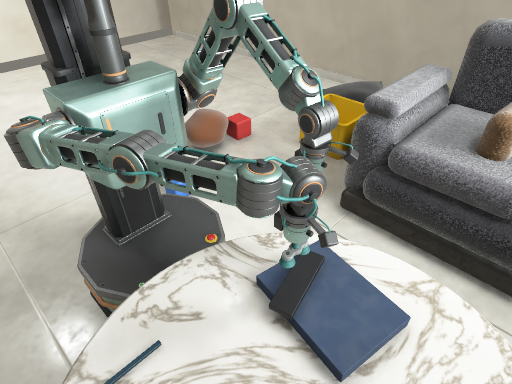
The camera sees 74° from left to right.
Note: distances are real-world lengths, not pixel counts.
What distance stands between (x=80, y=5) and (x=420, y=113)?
1547 millimetres

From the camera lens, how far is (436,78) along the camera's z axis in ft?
5.784

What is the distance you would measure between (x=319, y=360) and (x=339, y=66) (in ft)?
10.088

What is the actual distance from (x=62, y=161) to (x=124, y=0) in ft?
16.141

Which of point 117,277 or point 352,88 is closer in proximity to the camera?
point 117,277

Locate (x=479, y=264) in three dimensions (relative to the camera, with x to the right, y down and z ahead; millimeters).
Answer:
(931, 302, 1412)

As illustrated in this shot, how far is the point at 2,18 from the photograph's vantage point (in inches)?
151.44

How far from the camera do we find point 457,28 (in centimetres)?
246.8

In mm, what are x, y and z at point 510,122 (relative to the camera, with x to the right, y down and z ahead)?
(1000, -273, 1332)

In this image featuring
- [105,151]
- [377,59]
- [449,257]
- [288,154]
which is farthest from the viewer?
[377,59]

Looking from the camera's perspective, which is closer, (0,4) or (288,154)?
(288,154)

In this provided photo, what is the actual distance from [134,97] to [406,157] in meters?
1.163

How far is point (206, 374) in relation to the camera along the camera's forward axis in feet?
2.323

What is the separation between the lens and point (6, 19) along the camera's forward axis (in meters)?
3.875

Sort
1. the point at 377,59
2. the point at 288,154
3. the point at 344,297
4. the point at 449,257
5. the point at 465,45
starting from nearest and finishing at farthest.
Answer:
the point at 344,297 → the point at 449,257 → the point at 288,154 → the point at 465,45 → the point at 377,59

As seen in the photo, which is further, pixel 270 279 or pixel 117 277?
pixel 117 277

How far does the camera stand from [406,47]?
277.3cm

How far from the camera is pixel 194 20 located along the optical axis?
448.2cm

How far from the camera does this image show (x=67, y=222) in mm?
1793

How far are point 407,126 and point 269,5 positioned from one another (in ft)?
8.398

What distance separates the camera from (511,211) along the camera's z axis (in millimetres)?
1282

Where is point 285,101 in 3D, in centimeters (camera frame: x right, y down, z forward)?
(6.4, -19.8, 74.0)

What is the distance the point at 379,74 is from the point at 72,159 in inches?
114.32
